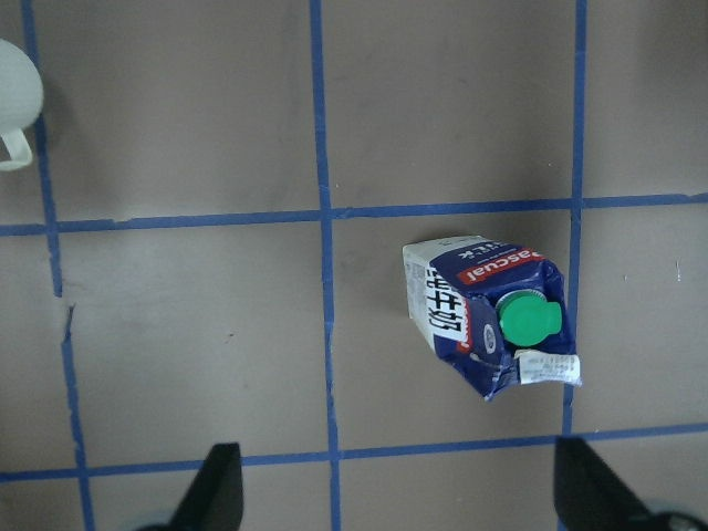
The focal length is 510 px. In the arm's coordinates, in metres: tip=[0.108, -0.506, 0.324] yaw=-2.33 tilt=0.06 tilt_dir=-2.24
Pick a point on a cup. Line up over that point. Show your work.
Cup: at (20, 83)
Where the gripper would land: (348, 291)
Error right in the image ≈ -0.252 m
Error up in the image ≈ 0.178 m
Image right, in the arm's axes = (cos(yaw), sin(yaw)) = (cos(-2.33), sin(-2.33)) = (-0.688, -0.725)
Image up, in the arm's axes = (-sin(yaw), cos(yaw)) = (0.725, -0.688)
Move = error right × image right + error up × image up = -0.252 × (-0.688, -0.725) + 0.178 × (0.725, -0.688) = (0.302, 0.060) m
Goal = tip + move = (0.108, -0.506) + (0.302, 0.060) = (0.410, -0.446) m
Distance to move = √(0.302² + 0.060²) = 0.308 m
Lined up already (within 0.02 m)? 0.308 ≥ 0.02, so no
